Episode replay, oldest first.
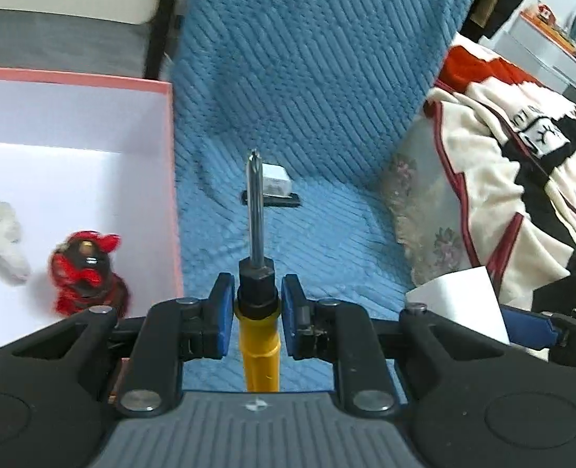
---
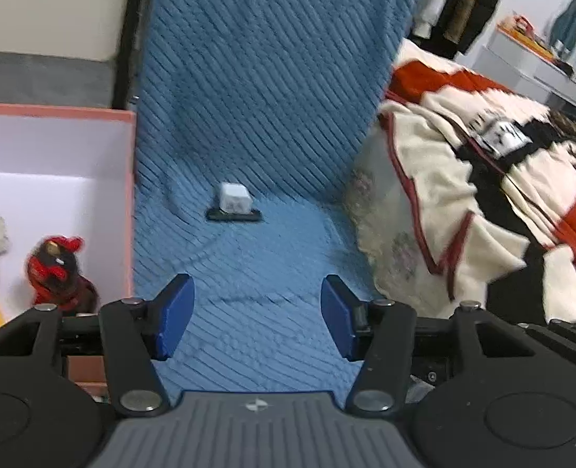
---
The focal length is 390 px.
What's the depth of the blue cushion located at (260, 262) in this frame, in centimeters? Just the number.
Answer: 53.7
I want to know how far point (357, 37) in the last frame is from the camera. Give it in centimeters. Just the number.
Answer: 50.7
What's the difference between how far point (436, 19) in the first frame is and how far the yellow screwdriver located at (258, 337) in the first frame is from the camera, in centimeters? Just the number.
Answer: 31.3
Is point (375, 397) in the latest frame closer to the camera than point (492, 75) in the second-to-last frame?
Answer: Yes.
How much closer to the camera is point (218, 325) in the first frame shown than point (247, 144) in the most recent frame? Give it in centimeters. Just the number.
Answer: 46.9
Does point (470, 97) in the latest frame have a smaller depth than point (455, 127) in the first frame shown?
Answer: No.
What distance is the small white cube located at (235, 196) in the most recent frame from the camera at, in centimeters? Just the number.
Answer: 57.2
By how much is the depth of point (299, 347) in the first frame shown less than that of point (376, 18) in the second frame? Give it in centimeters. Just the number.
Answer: 38.7
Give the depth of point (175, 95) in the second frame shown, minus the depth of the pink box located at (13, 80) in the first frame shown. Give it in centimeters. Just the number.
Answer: 13.2
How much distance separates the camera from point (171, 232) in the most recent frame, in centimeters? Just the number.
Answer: 52.0
